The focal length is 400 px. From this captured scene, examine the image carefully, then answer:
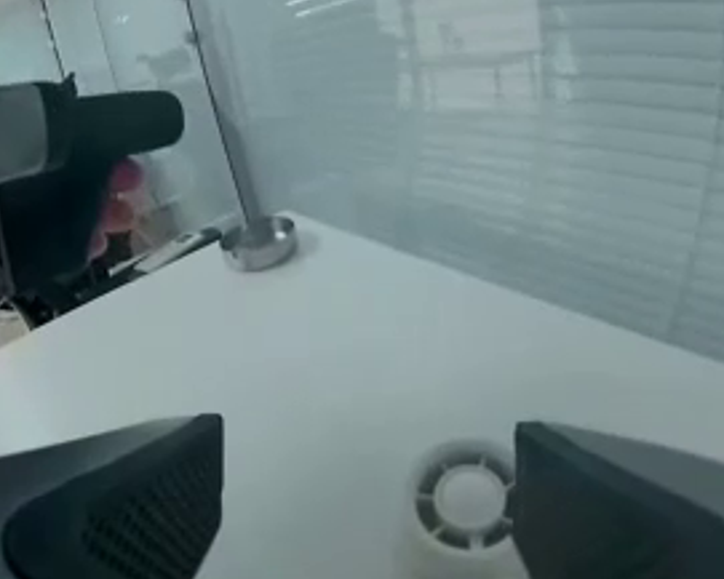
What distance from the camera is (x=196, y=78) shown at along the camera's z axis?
33.08 inches

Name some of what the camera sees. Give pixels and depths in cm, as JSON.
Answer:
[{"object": "fan", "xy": [466, 497], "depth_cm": 18.0}]

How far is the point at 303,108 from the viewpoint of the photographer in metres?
0.634

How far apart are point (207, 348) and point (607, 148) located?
42.4 cm

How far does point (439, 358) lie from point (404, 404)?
0.053m

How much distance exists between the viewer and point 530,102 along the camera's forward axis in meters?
0.359

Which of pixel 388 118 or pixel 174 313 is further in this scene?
pixel 388 118

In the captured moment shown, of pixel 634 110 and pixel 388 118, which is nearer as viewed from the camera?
pixel 634 110

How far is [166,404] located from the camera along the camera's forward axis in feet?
1.048

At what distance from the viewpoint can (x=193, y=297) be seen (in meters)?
0.454

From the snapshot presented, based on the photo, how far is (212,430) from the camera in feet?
0.293

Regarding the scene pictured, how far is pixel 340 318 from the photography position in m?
0.386

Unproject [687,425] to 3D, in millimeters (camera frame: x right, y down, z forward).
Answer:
(209, 95, 219)

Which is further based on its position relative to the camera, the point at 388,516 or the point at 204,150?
the point at 204,150

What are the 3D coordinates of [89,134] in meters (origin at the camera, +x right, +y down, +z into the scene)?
(-0.114, -0.061, 0.140)

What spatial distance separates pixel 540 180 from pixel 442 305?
17.4 cm

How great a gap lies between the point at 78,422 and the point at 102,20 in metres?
1.760

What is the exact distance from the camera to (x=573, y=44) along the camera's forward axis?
29.6cm
